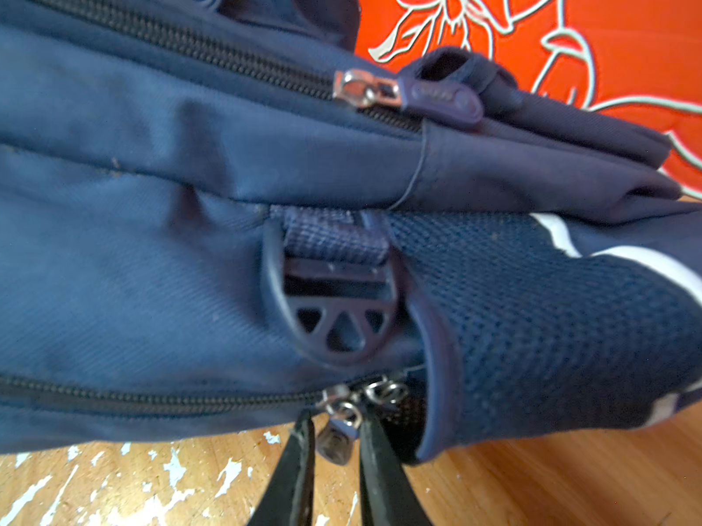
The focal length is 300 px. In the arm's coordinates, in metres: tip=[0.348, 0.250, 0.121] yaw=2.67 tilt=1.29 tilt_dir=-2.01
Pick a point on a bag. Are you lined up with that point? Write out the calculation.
Bag: at (225, 245)
Where the gripper would land if it went straight down: (333, 421)
Offset right in the picture ≈ -0.020 m
Offset up in the picture ≈ 0.020 m
Picture right, in the arm's axes = (cos(yaw), sin(yaw)) = (cos(2.67), sin(2.67)) = (-0.891, 0.454)
Picture up, in the arm's axes = (-sin(yaw), cos(yaw)) = (-0.454, -0.891)
Move = offset right * picture right + offset up * picture up = -0.020 * (-0.891, 0.454) + 0.020 * (-0.454, -0.891) = (0.009, -0.027) m
New position = tip + move = (0.348, 0.250) + (0.009, -0.027) = (0.357, 0.223) m
Distance to move = sqrt(0.009^2 + (-0.027)^2) = 0.028 m
Lined up (within 0.02 m)? 0.028 >= 0.02, so no
